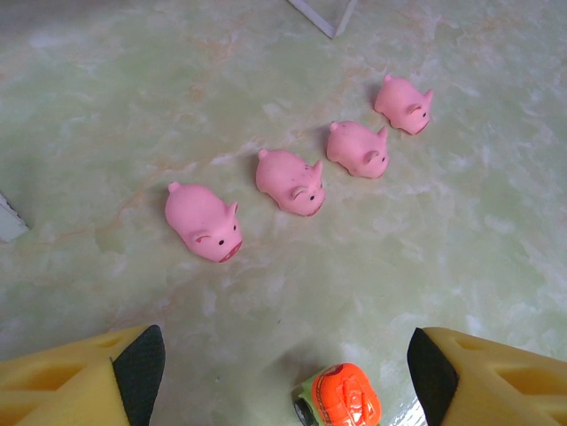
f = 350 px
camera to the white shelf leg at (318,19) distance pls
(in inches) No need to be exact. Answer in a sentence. The range from the camera to the white shelf leg at (318,19) is 12 inches.
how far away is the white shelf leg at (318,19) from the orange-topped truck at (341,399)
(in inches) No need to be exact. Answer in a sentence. The distance from the orange-topped truck at (341,399) to the white shelf leg at (318,19) is 12 inches.
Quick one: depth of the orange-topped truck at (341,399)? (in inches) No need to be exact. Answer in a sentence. The picture puts the orange-topped truck at (341,399) at a depth of 6 inches.
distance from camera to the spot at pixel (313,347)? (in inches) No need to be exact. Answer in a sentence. In this image, the depth of the spot at pixel (313,347) is roughly 8 inches.
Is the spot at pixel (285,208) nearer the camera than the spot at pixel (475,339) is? No
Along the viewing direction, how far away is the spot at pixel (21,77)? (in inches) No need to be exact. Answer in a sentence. The camera is separated from the spot at pixel (21,77) by 9 inches.
